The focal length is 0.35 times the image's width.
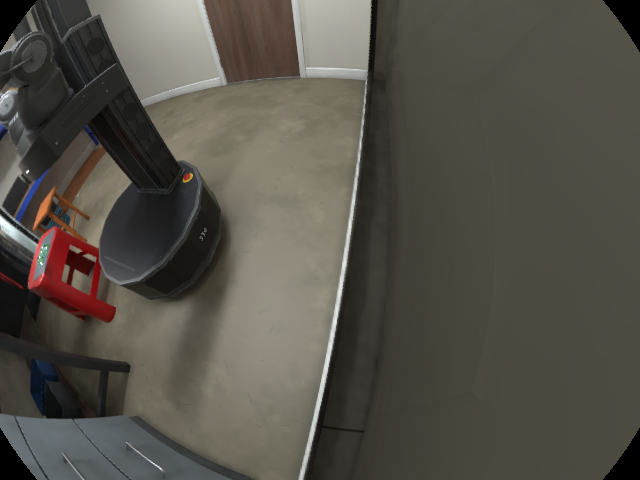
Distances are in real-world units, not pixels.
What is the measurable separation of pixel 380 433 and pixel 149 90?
3528 mm

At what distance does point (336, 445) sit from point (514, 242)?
2.533ft

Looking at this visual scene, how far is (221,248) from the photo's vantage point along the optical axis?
87.7 centimetres

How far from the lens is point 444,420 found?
18.3 cm

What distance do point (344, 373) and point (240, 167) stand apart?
1070 mm

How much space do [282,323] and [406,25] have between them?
1337 millimetres

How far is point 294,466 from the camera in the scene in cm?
47.3

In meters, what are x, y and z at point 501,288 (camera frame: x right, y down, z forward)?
(0.179, 0.048, 0.166)

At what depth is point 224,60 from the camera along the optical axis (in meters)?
1.521

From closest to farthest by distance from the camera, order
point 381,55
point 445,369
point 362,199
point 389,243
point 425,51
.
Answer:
point 445,369 < point 425,51 < point 389,243 < point 362,199 < point 381,55

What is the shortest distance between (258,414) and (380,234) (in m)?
0.812

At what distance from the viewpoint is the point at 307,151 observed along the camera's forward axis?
1122mm

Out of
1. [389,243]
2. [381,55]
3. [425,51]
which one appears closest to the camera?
[425,51]

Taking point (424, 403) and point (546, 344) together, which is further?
point (424, 403)

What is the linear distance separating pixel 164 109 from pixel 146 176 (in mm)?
1892

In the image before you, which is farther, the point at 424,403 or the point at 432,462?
the point at 424,403

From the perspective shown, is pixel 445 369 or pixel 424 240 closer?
pixel 445 369

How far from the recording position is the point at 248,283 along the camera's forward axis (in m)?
0.801

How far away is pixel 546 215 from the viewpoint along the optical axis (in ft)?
0.368

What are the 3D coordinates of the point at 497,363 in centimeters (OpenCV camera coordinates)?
(16.5, 11.5, 13.9)

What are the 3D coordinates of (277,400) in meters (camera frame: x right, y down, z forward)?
(-0.141, 0.532, 0.599)

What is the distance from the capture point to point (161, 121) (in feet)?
5.139

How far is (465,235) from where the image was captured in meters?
0.262
